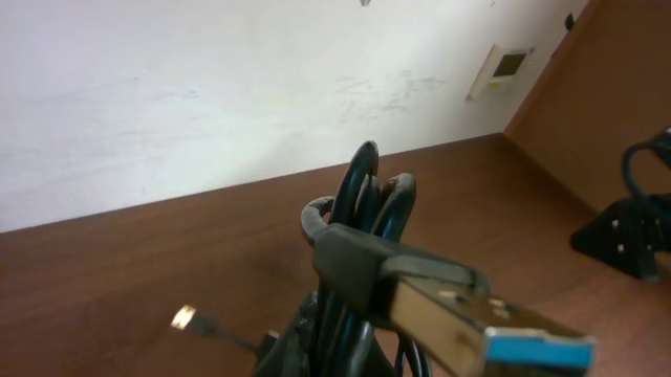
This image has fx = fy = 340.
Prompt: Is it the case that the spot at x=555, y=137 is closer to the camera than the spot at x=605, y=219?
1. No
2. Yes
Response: 1

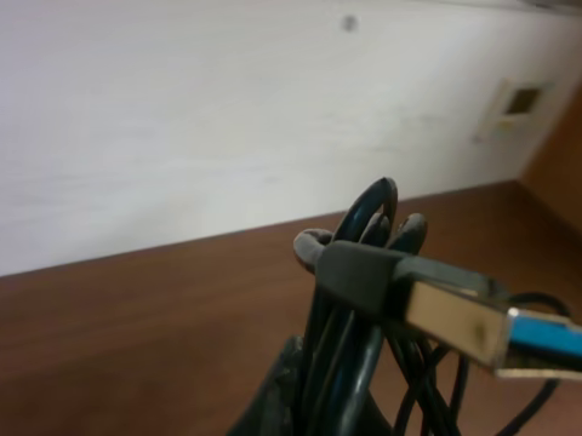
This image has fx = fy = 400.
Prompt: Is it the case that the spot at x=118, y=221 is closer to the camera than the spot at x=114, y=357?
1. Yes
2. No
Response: 2

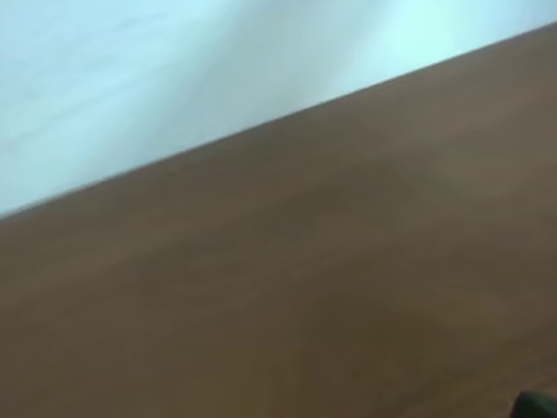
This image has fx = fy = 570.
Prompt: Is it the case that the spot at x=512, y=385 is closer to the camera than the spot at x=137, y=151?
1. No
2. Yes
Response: 2

